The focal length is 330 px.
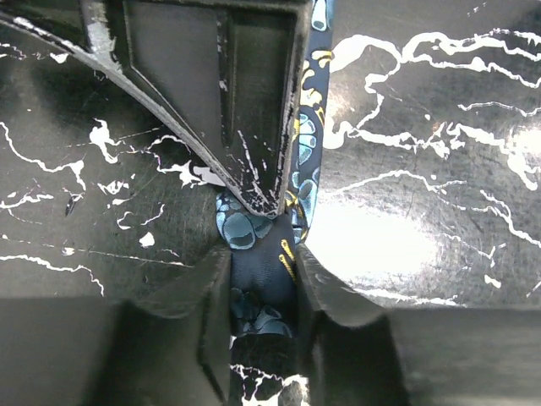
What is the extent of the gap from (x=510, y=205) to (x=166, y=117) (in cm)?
16.8

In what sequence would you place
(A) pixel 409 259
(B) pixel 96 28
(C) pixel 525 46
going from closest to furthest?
1. (B) pixel 96 28
2. (A) pixel 409 259
3. (C) pixel 525 46

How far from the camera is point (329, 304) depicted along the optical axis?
0.258 ft

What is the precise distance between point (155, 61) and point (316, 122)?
0.082 m

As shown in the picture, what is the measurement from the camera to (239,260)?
137 millimetres

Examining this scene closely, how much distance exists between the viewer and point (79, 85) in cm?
16.2

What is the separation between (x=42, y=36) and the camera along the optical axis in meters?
0.093

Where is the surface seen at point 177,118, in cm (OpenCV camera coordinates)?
(-3.3, -3.0, 11.5)

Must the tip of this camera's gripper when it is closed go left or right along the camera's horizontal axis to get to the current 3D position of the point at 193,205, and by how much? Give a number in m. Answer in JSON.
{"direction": "left", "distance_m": 0.035}

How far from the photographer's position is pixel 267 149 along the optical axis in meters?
0.120

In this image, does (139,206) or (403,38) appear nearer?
(139,206)

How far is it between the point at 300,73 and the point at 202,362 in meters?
0.081

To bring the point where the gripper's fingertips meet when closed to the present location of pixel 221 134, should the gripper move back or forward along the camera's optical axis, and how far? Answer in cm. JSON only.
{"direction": "back", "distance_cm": 3.1}

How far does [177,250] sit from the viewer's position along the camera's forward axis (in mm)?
152

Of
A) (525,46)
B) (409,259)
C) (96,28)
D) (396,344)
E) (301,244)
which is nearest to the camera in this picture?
(396,344)

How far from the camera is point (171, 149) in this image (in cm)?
15.9

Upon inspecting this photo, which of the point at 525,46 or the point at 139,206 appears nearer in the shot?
the point at 139,206

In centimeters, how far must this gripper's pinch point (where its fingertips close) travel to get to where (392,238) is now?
6.1

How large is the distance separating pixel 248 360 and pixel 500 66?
0.200 metres

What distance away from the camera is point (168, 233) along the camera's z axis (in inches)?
6.04

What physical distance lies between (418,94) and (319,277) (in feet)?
0.409

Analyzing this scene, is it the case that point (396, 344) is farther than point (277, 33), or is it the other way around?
point (277, 33)

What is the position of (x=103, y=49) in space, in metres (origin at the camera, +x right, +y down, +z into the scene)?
(-0.050, -0.046, 0.097)

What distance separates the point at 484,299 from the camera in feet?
0.516

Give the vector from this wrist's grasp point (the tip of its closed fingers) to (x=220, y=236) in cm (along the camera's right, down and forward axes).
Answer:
(-2.2, -0.5, 0.5)

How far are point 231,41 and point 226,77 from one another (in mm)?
11

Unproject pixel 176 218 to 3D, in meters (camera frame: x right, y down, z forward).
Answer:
(-0.045, 0.006, 0.155)
